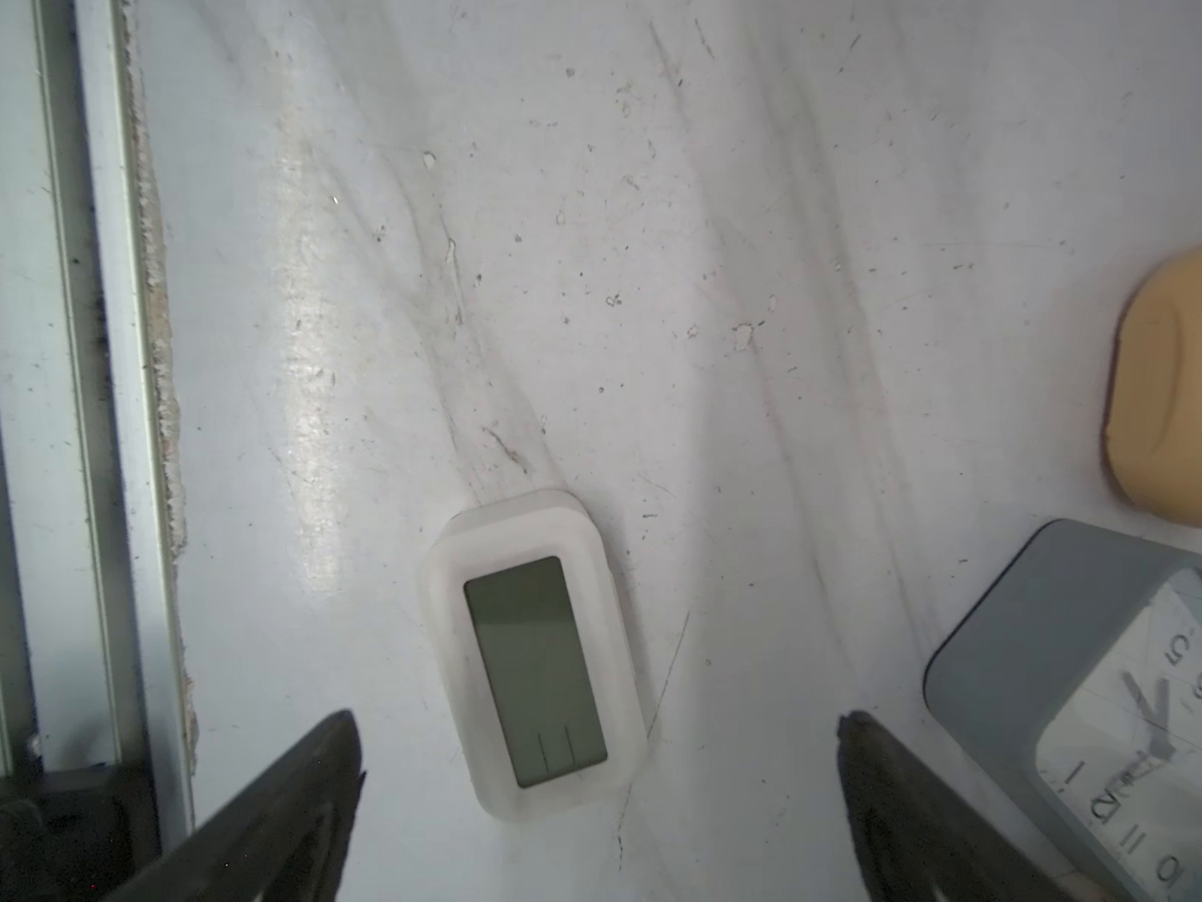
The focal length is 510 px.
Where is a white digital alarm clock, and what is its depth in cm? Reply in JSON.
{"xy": [533, 663], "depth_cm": 14.5}
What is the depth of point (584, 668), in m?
0.147
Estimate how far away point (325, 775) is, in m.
0.082
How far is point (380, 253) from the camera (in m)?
0.153
